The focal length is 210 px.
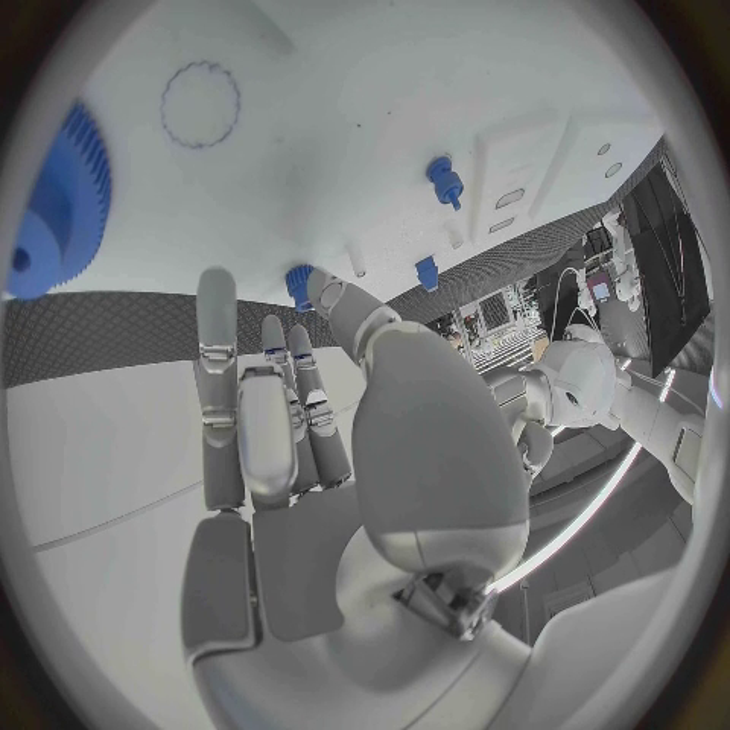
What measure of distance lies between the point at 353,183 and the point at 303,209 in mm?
26

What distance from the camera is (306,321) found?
248 millimetres

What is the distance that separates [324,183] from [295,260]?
5.3 cm

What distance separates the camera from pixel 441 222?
5.26 inches

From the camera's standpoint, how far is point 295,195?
3.03 inches

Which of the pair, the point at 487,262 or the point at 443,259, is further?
the point at 487,262

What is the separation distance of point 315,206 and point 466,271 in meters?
0.27

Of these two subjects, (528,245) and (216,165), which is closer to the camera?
(216,165)

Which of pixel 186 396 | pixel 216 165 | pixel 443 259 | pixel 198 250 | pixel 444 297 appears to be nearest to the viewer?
pixel 216 165

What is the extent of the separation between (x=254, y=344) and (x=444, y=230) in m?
0.24

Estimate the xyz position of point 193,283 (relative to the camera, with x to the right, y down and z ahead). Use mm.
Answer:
(-98, -39, 95)

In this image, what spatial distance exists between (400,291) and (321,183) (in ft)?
0.65

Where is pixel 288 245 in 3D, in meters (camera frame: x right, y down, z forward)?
(-0.040, -0.055, 0.106)

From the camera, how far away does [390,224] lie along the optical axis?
0.398 ft

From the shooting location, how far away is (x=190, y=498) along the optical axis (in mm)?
716

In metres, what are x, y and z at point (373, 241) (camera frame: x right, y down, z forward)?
(0.010, -0.070, 0.133)

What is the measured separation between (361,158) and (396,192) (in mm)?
32

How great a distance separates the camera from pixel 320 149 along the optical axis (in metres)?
0.06

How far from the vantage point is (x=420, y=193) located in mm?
100

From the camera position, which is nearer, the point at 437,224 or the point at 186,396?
the point at 437,224

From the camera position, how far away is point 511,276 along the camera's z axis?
39.0 cm

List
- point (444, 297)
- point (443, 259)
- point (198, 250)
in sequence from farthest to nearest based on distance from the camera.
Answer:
point (444, 297) → point (443, 259) → point (198, 250)

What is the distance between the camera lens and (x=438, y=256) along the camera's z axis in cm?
19.0
